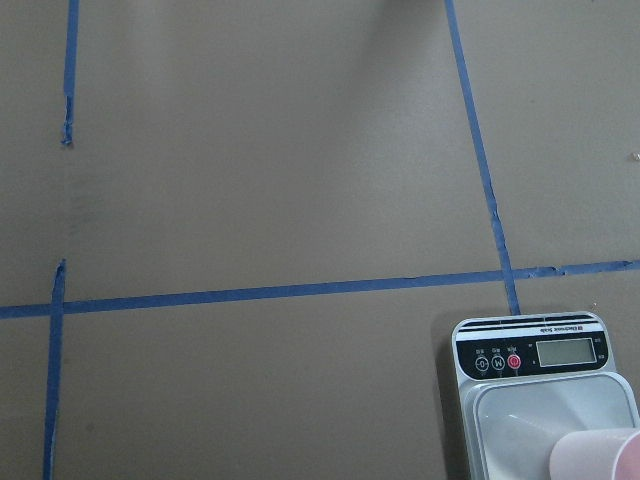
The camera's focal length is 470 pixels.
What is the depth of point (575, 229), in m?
0.467
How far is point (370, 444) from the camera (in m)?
0.387
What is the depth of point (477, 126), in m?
0.485
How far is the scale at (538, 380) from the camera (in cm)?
41.2
